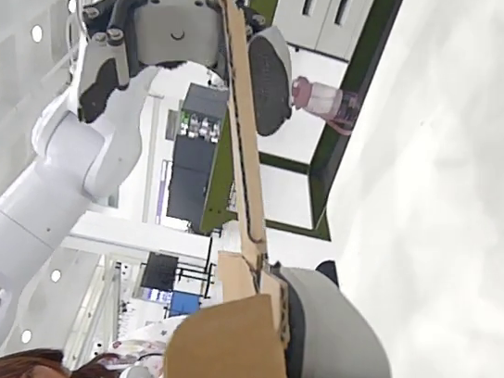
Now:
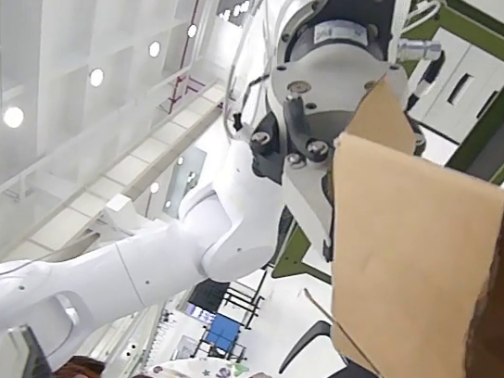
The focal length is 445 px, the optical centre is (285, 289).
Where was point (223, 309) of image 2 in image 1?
[178, 285]
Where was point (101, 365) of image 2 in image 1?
[59, 354]
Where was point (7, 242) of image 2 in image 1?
out of view
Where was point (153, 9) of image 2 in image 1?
out of view
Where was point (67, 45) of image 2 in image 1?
out of view
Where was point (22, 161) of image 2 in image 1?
out of view
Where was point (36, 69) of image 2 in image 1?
out of view
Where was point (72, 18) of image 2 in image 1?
out of view
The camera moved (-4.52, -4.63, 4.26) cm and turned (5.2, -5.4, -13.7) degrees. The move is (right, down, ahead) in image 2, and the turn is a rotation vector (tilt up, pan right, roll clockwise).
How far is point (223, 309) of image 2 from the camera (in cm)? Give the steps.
In image 1: (178, 285)
Lens distortion: small
Corrected for the turn = (178, 285) rotated by (-5.2, 5.4, 13.7) degrees = (220, 305)
Parallax in y = 305 - 309 = -4 px, too small to triangulate
Depth by eye ≈ 565.4 cm
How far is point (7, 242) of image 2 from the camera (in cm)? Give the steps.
In image 1: out of view, so can't triangulate
Depth by eye ≈ 512.6 cm
